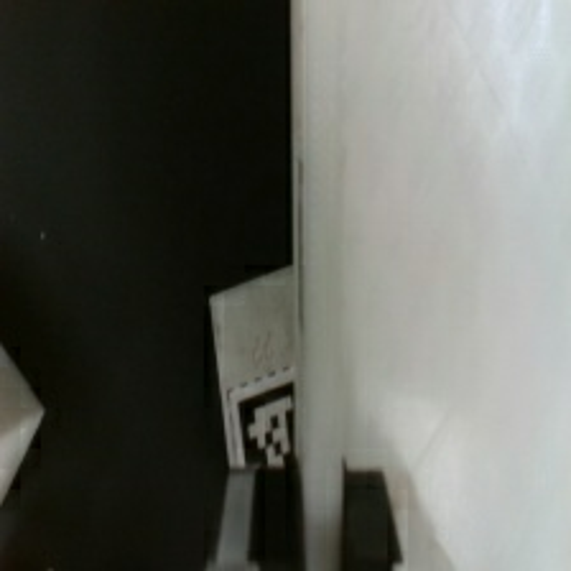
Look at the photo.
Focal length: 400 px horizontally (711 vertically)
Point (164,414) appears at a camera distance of 16 centimeters.
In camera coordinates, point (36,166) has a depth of 16 centimeters.
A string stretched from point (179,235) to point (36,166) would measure 6 centimeters.
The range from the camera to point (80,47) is 16 centimeters.
